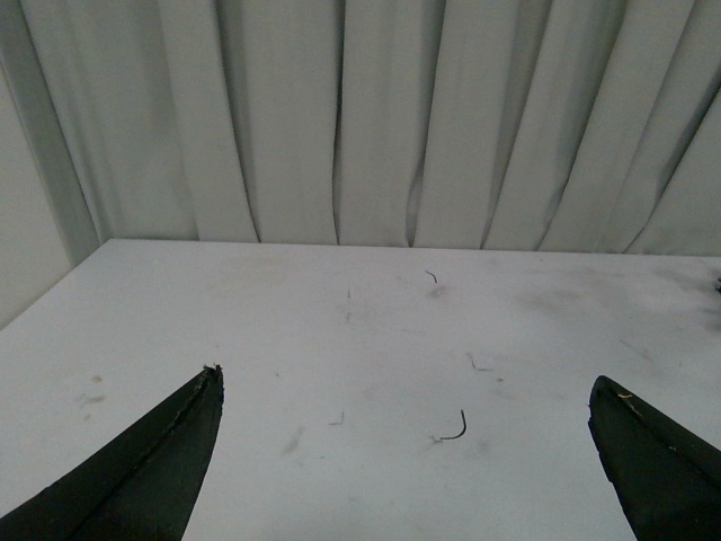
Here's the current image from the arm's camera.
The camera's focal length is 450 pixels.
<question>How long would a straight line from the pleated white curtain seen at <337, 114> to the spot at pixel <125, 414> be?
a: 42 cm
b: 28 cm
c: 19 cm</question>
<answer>a</answer>
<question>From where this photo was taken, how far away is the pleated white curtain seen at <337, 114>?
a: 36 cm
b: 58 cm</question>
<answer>b</answer>
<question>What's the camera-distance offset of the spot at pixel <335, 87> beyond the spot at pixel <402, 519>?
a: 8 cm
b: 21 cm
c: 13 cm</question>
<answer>b</answer>
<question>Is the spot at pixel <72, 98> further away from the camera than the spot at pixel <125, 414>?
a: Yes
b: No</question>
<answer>a</answer>
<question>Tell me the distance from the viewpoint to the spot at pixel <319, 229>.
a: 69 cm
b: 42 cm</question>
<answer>a</answer>
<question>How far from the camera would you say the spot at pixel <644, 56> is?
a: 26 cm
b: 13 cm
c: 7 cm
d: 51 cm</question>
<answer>d</answer>
